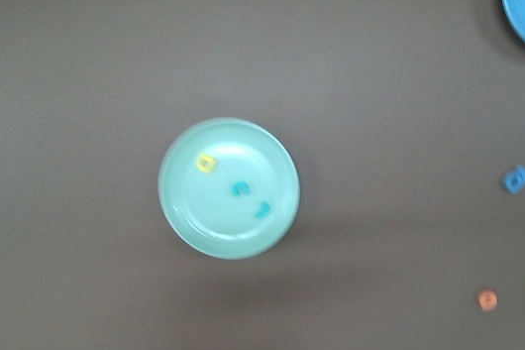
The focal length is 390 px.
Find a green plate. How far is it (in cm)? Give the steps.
Position in the image: (178, 205)
Edge pixels: (179, 138), (279, 239)
Size in the image = √((279 − 179)² + (239 − 138)²) = 142 px
Real size ≈ 20.1 cm
Depth = focal length × real size / size in the image = 390 × 20.1 / 142 = 55.2 cm
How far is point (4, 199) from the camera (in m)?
0.583
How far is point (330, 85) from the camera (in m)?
0.536
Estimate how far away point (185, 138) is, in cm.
53.6
